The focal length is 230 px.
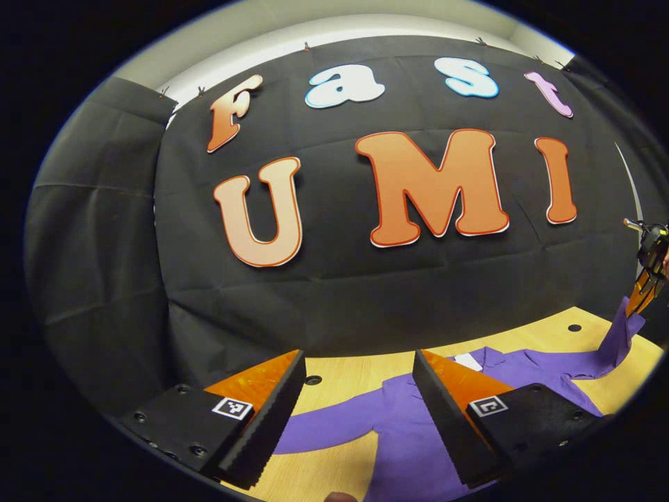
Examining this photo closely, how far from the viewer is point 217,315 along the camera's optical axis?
2.437ft

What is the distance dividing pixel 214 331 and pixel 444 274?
87.4cm

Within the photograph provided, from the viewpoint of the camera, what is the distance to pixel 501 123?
40.9 centimetres

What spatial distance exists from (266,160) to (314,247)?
1.119 feet

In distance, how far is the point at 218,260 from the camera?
711 mm

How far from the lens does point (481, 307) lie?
556 mm

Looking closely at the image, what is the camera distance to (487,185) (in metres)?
0.458

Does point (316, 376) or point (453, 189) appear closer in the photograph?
point (453, 189)

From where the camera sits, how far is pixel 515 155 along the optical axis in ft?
1.384

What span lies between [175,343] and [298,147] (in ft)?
3.128

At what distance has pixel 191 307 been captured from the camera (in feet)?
2.409

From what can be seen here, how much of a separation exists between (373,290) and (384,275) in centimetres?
6.2

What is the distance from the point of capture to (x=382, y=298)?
2.019 feet

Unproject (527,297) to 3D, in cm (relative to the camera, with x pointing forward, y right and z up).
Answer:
(50.9, 62.2, -16.9)

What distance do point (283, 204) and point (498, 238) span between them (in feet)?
1.990

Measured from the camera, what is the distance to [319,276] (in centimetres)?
63.8

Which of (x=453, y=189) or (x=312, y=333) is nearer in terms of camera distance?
(x=453, y=189)

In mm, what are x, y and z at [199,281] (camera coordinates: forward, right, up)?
(721, -509, -123)

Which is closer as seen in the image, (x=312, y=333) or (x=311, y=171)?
(x=311, y=171)

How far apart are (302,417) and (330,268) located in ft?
1.516

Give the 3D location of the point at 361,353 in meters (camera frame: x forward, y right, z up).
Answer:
(0.696, 0.087, -0.403)
